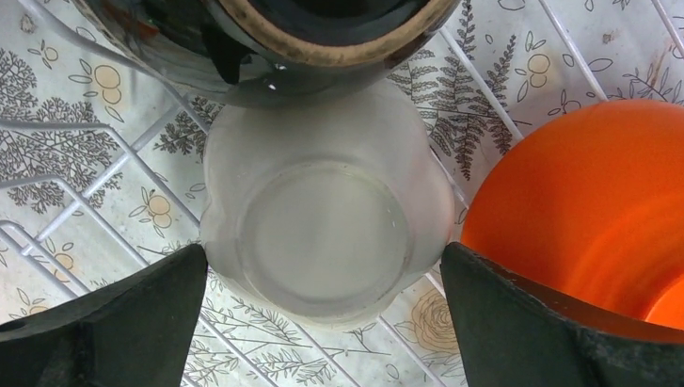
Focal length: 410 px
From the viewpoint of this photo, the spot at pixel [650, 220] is 116 millimetres away.
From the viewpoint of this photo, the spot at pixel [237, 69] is 78 millimetres away.
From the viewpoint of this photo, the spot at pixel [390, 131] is 126 millimetres away.
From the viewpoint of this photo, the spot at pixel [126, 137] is 178 millimetres away.
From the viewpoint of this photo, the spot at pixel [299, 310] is 124 millimetres away.
